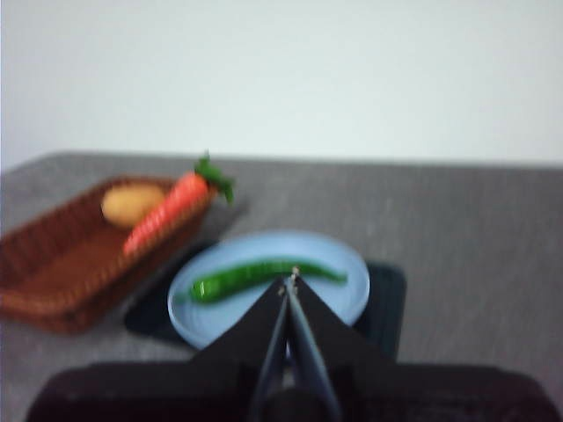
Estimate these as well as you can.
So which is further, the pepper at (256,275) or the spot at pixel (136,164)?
That would be the spot at pixel (136,164).
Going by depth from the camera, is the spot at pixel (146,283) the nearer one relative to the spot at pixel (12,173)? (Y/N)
Y
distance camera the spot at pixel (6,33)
Maybe 843 millimeters.
